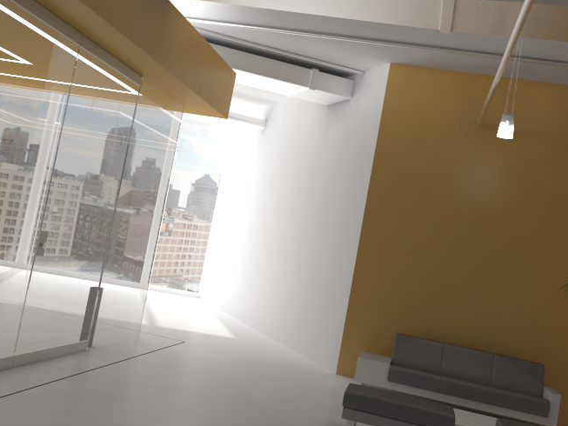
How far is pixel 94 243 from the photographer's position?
862 centimetres

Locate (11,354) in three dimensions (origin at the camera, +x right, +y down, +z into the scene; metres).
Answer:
(-2.57, 1.34, 7.23)

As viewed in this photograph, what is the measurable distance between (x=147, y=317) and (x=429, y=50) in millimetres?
6381

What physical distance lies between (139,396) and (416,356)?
4.42 m

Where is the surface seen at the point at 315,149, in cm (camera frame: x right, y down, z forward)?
(54, -110, 1332)

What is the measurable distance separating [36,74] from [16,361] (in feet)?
9.03

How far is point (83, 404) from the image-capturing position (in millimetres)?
6462

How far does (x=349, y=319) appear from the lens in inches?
434

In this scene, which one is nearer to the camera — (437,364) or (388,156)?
(437,364)

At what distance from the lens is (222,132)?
18.7m

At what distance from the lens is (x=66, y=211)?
7790 mm

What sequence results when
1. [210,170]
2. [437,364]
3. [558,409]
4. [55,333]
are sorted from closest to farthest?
[55,333]
[558,409]
[437,364]
[210,170]

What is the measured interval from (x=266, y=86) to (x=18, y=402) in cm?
752

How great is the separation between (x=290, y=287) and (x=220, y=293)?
162 inches

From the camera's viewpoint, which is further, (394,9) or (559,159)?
(559,159)

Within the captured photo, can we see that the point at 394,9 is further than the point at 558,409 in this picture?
No

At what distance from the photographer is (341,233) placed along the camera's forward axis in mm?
11684

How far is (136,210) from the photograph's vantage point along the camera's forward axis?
381 inches

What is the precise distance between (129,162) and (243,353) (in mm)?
3536

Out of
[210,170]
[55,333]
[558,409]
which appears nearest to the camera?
[55,333]

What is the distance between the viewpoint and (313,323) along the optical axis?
12029 millimetres

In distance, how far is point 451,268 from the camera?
1085 centimetres

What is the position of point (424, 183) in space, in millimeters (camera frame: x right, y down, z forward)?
(1959, -416, 10983)
